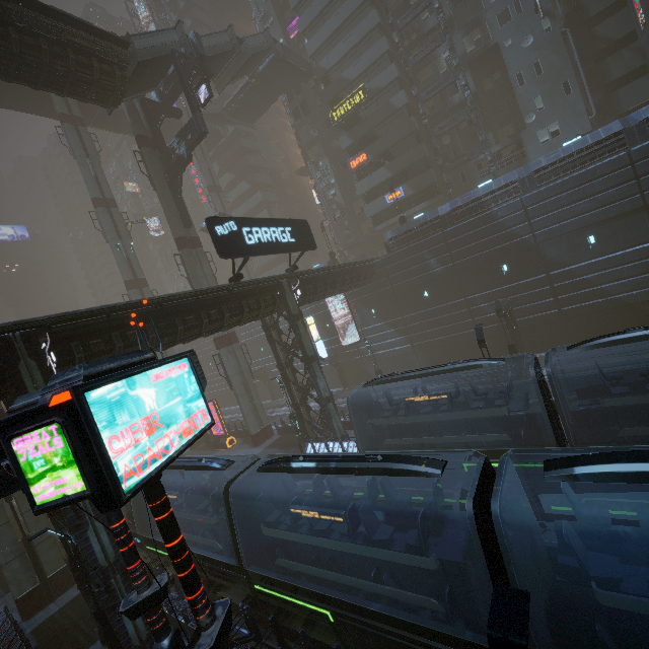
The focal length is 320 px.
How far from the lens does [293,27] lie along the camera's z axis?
143ft

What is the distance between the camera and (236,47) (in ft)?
100

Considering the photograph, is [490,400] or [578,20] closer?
[490,400]

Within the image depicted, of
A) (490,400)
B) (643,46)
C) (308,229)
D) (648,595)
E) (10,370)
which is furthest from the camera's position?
(643,46)

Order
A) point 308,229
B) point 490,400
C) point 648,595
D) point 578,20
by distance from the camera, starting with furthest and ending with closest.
point 578,20
point 308,229
point 490,400
point 648,595

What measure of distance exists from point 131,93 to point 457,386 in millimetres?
31998

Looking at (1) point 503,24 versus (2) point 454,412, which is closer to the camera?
(2) point 454,412

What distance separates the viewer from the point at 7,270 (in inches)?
3108

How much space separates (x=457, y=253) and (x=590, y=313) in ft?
33.9

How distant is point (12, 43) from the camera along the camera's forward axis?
17297 mm

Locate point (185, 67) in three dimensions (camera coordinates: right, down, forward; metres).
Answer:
(-10.54, -19.43, 24.53)

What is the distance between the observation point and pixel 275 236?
1791 centimetres

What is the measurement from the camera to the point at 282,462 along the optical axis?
10195 mm

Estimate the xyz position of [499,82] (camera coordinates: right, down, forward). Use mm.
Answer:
(19709, -27250, 36562)

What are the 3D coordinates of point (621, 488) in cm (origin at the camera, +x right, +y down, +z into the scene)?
(927, 512, 1014)

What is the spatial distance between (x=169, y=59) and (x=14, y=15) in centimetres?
1058

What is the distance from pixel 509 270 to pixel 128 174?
80.9 m

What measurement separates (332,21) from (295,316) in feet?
125

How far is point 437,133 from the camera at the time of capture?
35.4 m

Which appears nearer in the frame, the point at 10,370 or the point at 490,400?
the point at 10,370

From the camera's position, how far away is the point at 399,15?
119 ft

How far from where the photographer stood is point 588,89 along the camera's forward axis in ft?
97.2

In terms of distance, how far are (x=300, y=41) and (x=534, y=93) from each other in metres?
30.6
